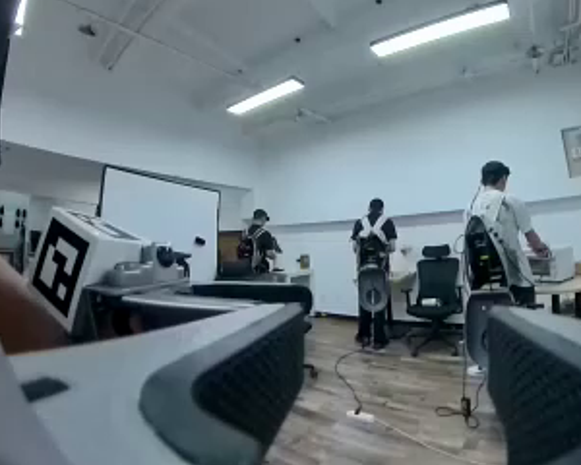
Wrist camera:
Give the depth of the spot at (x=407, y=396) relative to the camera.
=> 2.05 metres.
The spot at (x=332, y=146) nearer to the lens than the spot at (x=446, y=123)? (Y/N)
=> N.
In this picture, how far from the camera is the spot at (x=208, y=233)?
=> 3.01 metres.
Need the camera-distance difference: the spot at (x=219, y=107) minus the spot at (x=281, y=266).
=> -0.95 metres.
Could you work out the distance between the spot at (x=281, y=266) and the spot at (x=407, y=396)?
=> 3.48 metres.
